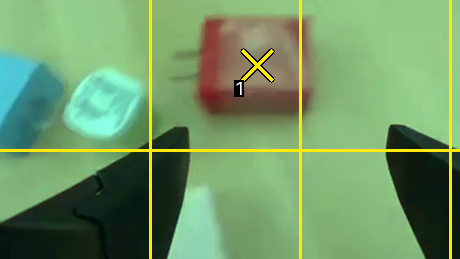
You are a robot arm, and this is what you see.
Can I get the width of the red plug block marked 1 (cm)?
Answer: Just about 5.5 cm.
